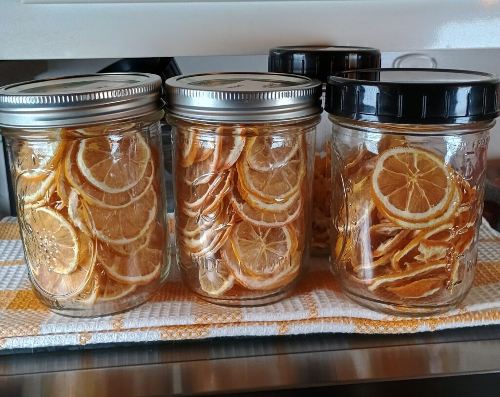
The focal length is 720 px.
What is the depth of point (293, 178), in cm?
43.4
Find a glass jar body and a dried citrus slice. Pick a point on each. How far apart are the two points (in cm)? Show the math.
Glass jar body: at (406, 212), depth ≈ 41.1 cm
Dried citrus slice: at (101, 194), depth ≈ 41.4 cm
Difference in the image plane ≈ 17.5 cm
Depth difference = 41.4 − 41.1 = 0.3 cm
Distance = √(difference in the image plane² + depth difference²) = √(17.5² + 0.3²) = 17.5 cm
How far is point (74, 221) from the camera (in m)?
0.41
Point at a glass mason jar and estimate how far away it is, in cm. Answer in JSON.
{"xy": [243, 183], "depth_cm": 41.9}
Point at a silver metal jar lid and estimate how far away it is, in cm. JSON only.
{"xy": [243, 97], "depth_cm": 40.5}
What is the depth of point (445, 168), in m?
0.41
